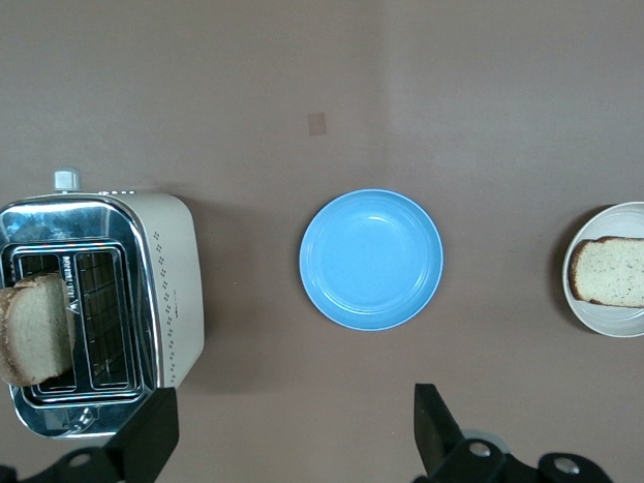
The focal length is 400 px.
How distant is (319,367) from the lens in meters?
0.59

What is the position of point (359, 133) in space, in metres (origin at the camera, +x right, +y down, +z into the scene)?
(0.051, -0.148, 0.552)

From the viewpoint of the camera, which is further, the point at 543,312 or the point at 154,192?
the point at 543,312

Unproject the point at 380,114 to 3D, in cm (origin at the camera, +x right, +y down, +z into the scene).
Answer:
(8.1, -17.4, 54.9)

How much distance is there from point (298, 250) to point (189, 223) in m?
0.15

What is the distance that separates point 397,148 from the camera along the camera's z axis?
556 millimetres

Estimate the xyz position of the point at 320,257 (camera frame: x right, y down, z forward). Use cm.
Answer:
(-0.2, 2.2, 56.2)

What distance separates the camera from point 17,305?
35.4 cm

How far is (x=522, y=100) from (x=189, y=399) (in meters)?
0.64

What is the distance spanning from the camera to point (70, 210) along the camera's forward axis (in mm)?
374

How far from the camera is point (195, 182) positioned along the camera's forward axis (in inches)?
21.83

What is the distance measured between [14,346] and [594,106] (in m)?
0.74

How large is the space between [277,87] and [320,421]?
48.9 cm

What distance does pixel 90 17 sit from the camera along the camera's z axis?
522 millimetres

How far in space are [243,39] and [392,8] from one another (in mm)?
203

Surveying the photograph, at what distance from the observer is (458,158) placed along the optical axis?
560mm

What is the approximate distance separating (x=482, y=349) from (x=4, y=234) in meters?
0.61

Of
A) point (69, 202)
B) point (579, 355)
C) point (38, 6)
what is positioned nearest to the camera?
point (69, 202)

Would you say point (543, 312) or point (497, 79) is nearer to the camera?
point (497, 79)

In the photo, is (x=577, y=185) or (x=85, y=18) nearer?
(x=85, y=18)

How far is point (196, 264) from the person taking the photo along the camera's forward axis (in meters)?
0.54

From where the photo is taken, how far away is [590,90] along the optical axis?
0.55 metres

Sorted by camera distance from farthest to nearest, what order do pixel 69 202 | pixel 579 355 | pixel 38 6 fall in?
1. pixel 579 355
2. pixel 38 6
3. pixel 69 202
